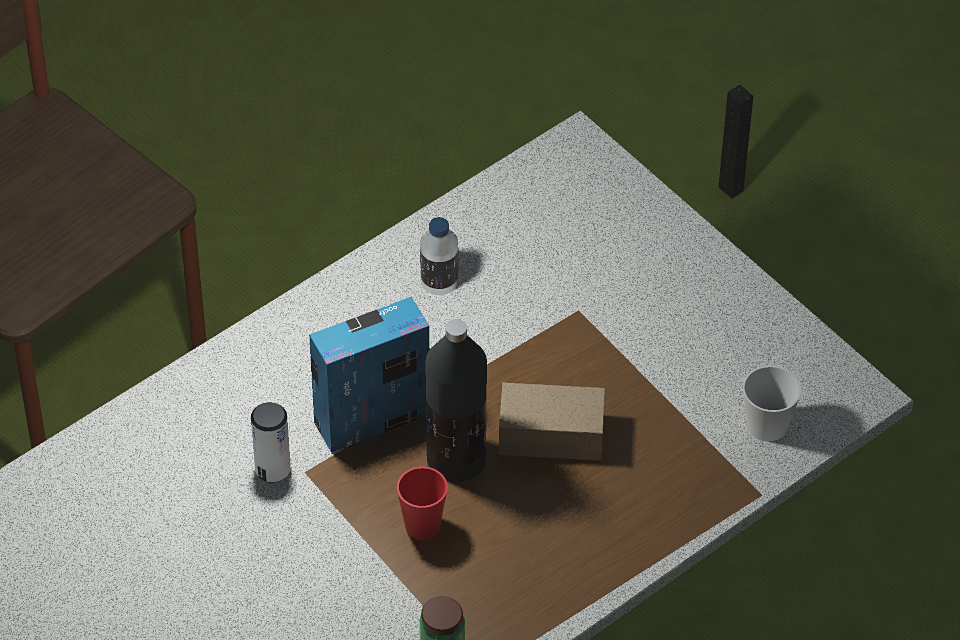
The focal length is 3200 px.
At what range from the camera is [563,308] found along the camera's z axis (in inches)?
194.71

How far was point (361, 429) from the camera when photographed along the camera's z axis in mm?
4761

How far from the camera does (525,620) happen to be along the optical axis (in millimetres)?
4584

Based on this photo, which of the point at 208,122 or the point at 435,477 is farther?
the point at 208,122

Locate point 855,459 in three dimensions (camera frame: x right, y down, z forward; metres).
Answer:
(0.681, 0.253, 5.810)

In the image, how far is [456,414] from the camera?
4608 millimetres

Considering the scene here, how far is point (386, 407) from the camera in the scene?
186.96 inches

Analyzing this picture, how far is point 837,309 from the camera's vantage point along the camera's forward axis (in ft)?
19.783

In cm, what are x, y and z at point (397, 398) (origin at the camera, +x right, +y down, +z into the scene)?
(-12.2, 11.6, 474.5)

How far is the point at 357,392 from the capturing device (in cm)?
468.7

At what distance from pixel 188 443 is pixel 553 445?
21.45 inches

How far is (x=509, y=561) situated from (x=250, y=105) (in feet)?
6.346

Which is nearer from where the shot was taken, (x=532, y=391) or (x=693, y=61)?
(x=532, y=391)

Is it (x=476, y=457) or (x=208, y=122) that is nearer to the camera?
(x=476, y=457)

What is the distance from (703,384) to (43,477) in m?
1.000

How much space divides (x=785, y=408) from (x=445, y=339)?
0.538 metres

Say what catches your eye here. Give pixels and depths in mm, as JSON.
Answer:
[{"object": "box", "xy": [369, 373], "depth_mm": 4667}]

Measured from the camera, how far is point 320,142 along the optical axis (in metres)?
6.288
